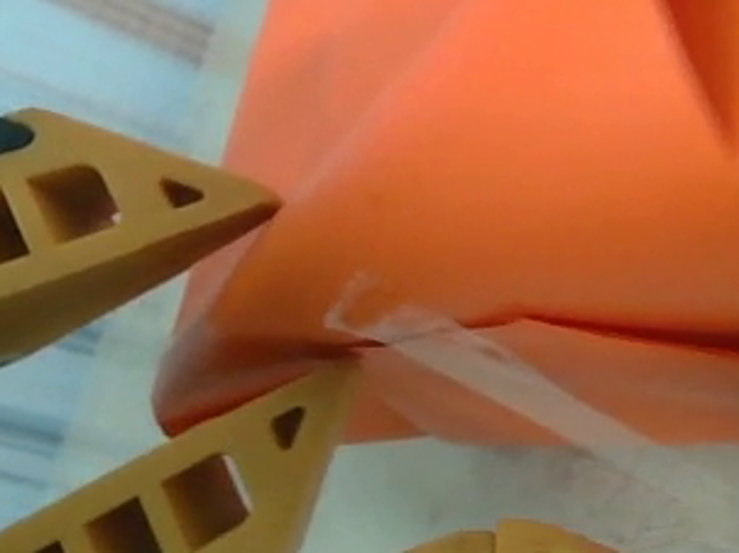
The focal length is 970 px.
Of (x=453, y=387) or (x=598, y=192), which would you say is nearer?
(x=598, y=192)

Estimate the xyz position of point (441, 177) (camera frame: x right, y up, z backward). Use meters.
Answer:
(0.007, 0.009, -0.091)

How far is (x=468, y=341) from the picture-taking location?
0.110 meters

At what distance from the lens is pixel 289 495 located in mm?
142

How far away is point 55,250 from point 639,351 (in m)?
0.087

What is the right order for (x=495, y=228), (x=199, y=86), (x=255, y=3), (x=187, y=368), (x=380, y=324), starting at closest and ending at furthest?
(x=495, y=228) < (x=380, y=324) < (x=187, y=368) < (x=255, y=3) < (x=199, y=86)

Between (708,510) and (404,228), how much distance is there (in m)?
0.082

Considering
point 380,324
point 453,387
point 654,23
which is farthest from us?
point 453,387

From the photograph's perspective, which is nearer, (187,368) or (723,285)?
(723,285)

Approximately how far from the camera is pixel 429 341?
0.380 feet

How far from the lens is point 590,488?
17.6 cm

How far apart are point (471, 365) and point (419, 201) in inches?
1.23

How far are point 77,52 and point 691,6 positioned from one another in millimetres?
667

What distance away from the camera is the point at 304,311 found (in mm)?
127

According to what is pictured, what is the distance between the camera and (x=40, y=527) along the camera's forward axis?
5.21 inches

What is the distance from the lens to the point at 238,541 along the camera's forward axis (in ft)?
0.455

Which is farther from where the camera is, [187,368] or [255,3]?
[255,3]

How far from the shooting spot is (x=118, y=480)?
13.6 cm

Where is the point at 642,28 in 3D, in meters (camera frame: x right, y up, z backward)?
(0.020, 0.018, -0.067)

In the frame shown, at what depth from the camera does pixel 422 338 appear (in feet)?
0.379

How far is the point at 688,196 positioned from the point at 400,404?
4.27 inches

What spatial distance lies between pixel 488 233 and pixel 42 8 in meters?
0.653

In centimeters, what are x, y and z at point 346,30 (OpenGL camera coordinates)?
(-0.4, 4.1, -16.1)
